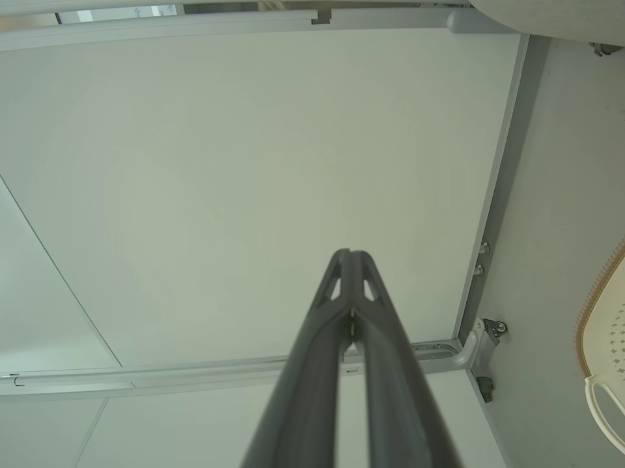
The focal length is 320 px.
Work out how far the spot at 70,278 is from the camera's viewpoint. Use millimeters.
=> 939 mm.
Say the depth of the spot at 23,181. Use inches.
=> It's about 30.8 in away.
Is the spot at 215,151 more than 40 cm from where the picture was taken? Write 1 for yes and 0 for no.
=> 1
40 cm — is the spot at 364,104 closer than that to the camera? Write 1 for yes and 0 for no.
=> 0
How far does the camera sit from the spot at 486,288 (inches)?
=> 38.3 in or so.
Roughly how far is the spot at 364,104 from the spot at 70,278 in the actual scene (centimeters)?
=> Roughly 92.5 cm.
